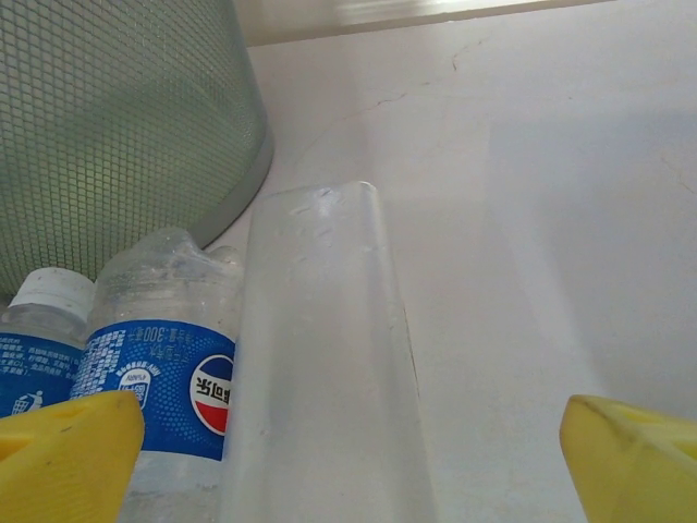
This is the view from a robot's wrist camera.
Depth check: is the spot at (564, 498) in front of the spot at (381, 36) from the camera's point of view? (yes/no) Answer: yes
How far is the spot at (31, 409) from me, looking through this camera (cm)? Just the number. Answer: 13.6
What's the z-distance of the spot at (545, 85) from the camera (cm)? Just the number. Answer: 28.3
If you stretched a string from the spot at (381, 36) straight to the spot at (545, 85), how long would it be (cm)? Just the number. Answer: 15.6
